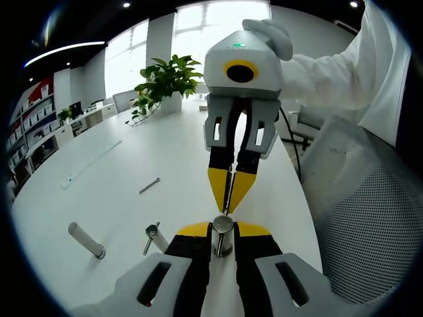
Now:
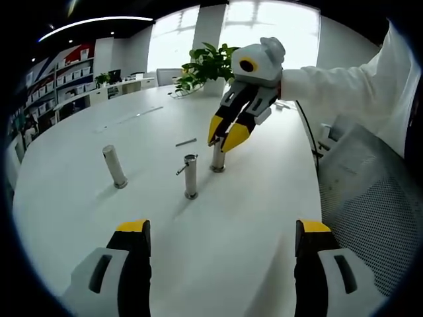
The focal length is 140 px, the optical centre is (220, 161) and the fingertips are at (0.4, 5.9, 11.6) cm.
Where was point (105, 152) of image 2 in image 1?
[71, 232]
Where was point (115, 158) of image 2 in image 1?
[82, 233]
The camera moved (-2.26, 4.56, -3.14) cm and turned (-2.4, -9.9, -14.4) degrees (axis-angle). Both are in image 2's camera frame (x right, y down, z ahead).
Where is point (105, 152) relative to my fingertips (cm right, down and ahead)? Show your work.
Match in image 1: (71, 232)
Lens distortion: too large to triangulate
Estimated depth ≈ 13.5 cm
Right of the camera ≈ -14.8 cm
Down from the camera ≈ -1.2 cm
From the fingertips = (right, down, depth) − fingertips = (-14.8, -1.2, 13.5) − (0.4, 5.9, 11.6) = (-15.2, -7.1, 1.9) cm
Between the fingers? no
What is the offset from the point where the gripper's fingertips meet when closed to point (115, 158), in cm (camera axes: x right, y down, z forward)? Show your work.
Match in image 1: (82, 233)
Lens distortion: too large to triangulate
Estimated depth ≈ 15.0 cm
Right of the camera ≈ -14.2 cm
Down from the camera ≈ -0.5 cm
From the fingertips = (right, down, depth) − fingertips = (-14.2, -0.5, 15.0) − (0.4, 5.9, 11.6) = (-14.6, -6.4, 3.4) cm
Between the fingers? no
